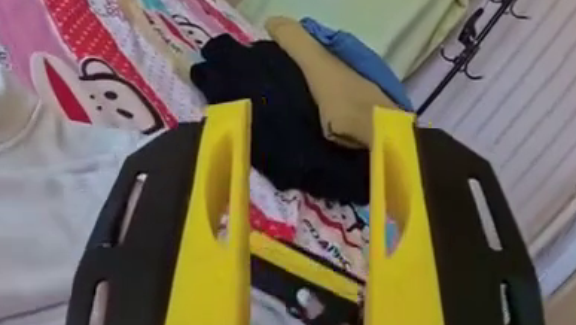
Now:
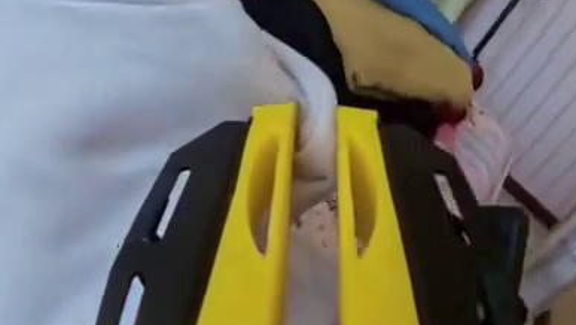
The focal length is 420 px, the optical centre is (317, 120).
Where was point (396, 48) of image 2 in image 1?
[363, 106]
